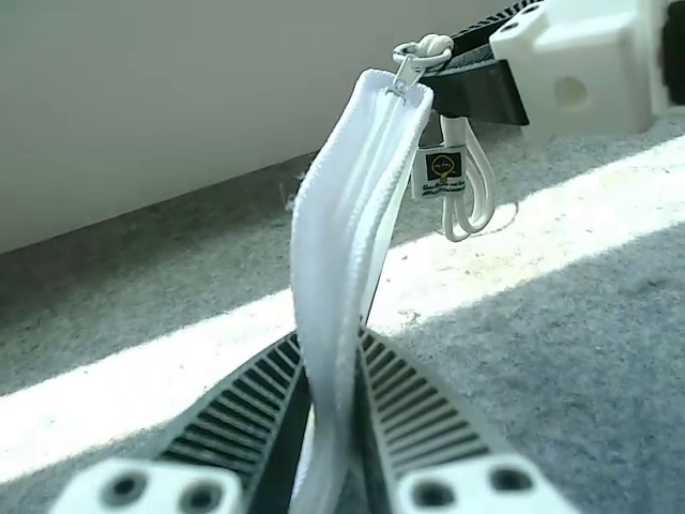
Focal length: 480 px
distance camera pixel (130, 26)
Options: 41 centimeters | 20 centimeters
41 centimeters
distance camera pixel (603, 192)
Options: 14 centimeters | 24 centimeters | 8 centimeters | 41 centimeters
41 centimeters
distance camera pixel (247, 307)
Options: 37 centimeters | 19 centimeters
37 centimeters
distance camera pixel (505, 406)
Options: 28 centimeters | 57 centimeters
28 centimeters
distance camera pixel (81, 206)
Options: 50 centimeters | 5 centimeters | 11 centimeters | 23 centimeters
50 centimeters
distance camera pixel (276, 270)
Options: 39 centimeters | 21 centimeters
39 centimeters
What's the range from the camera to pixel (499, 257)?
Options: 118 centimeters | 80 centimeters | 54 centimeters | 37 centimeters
37 centimeters
